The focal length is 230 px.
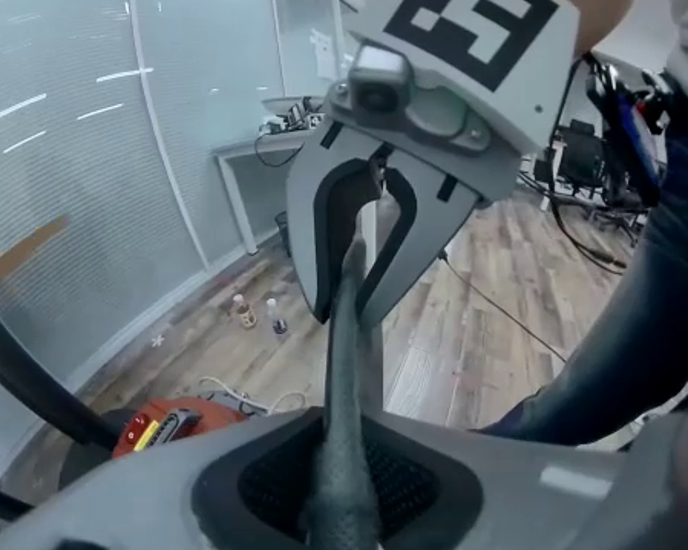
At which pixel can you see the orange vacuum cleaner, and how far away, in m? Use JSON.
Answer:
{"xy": [163, 429], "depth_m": 0.215}

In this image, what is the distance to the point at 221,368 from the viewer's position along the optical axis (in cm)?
81.8

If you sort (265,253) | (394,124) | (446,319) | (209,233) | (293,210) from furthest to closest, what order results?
1. (265,253)
2. (209,233)
3. (446,319)
4. (293,210)
5. (394,124)

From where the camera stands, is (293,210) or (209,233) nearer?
(293,210)

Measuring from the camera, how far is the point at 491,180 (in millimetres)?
104

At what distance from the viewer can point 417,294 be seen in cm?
113.5

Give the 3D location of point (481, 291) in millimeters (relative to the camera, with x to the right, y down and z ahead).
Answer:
(726, 79, 1124)

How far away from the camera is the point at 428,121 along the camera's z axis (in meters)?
0.099

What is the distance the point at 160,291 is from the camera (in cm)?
109.3

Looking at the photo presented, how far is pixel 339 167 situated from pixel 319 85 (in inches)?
100.27

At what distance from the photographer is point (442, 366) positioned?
791mm

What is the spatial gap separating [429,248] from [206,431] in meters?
0.360

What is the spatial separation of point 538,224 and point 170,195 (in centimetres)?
290.7

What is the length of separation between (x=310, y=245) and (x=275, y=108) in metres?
1.319

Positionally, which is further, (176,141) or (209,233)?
(209,233)

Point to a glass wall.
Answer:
(69, 170)

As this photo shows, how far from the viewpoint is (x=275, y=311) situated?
0.906 meters

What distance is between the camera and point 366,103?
101mm

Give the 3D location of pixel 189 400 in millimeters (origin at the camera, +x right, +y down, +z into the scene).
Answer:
(-255, 205, 301)
